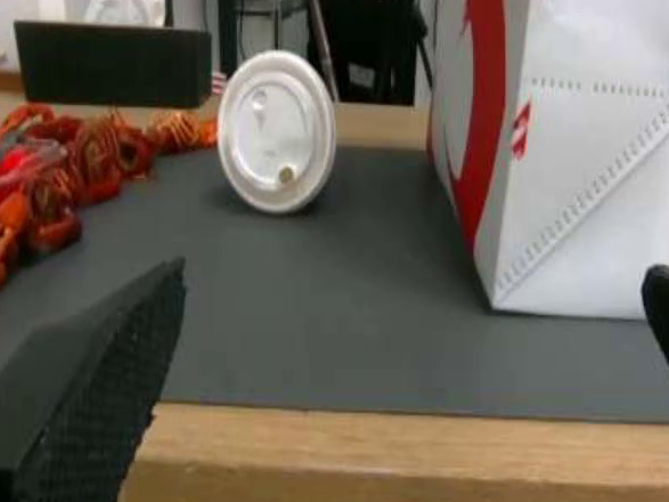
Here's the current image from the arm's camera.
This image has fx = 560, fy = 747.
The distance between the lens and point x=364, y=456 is 8.5 in.
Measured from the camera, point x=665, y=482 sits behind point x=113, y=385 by 4.2 in.
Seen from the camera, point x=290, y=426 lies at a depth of 9.1 in.
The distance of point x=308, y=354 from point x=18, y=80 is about 29.1 in.
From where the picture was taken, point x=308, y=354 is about 10.8 in away.
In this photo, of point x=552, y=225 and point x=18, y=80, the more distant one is point x=18, y=80.
